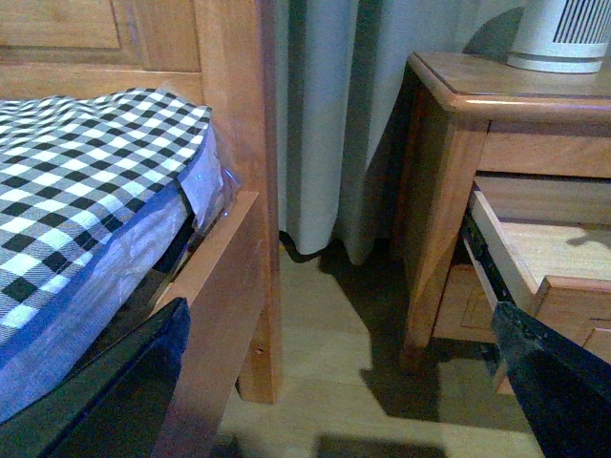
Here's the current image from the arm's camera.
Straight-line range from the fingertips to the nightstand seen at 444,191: 0.41 m.
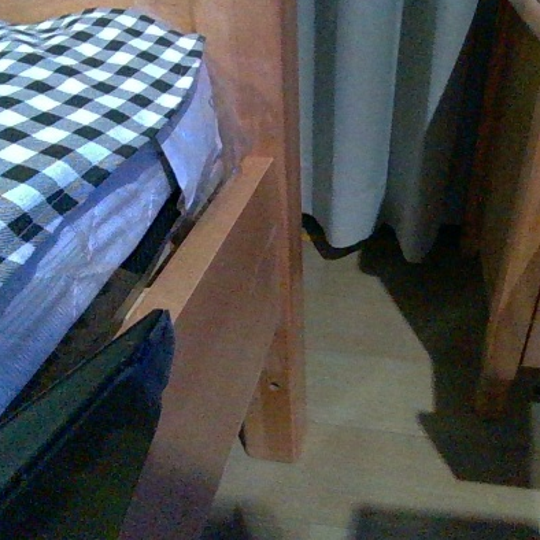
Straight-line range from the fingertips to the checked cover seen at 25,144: 0.20 m.
